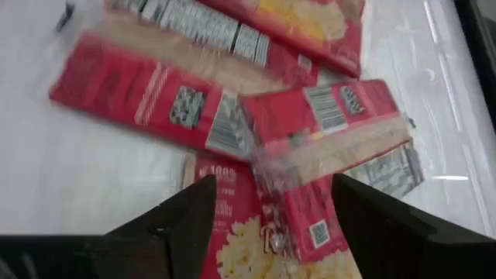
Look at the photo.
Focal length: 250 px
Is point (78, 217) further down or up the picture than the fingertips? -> Point (78, 217) is further down in the picture.
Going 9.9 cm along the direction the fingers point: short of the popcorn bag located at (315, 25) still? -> Yep.
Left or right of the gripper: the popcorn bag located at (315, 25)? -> Looks like right.
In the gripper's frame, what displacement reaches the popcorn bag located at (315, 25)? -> The gripper should go 4.6 cm right, 7.2 cm up and 13.6 cm forward.
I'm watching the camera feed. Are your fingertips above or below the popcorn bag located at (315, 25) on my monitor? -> The fingertips appear below the popcorn bag located at (315, 25) in the picture.
